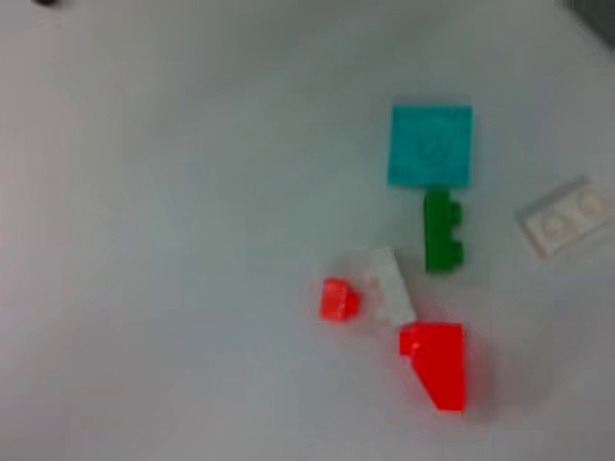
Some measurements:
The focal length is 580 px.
the surface at column 117, row 177 depth from viewpoint:
0.258 m
the surface at column 49, row 373 depth from viewpoint:
0.250 m
the surface at column 149, row 187 depth from viewpoint:
0.256 m
the surface at column 24, row 121 depth from viewpoint:
0.269 m
the surface at column 541, row 287 depth from viewpoint:
0.227 m
